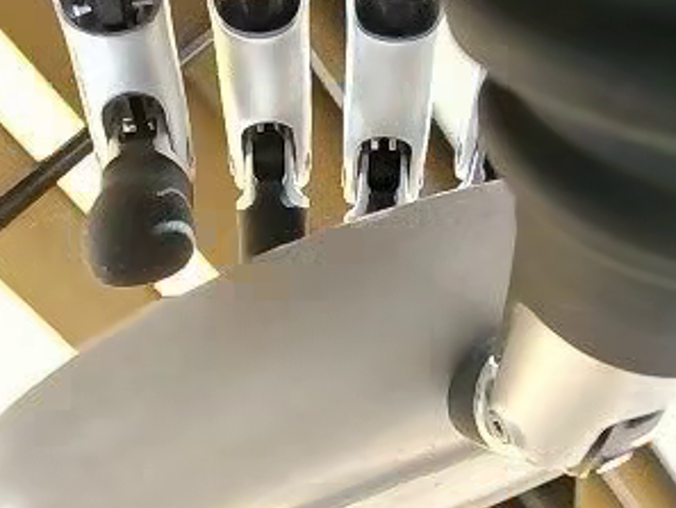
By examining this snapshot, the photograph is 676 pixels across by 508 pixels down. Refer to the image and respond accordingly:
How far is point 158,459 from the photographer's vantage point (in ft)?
0.361

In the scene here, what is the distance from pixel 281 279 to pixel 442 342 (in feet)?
0.095

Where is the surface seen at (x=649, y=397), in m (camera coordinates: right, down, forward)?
(0.036, 0.017, 0.084)

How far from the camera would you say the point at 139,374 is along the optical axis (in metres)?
0.112

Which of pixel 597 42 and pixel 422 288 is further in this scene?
pixel 422 288

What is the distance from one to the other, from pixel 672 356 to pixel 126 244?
0.078 metres

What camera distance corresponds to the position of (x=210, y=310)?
11.7 cm

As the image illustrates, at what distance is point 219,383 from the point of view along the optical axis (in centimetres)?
11.4

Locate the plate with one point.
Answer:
(246, 404)

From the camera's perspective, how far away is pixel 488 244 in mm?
122

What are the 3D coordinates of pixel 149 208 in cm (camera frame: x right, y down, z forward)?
(-3.0, -0.7, 11.0)

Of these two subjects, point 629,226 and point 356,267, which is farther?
point 356,267

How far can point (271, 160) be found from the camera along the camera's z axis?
135 millimetres

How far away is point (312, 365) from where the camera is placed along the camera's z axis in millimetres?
117

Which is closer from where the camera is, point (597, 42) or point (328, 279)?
point (597, 42)

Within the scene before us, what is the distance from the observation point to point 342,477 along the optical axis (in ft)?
0.370

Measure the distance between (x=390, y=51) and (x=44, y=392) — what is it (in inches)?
3.18
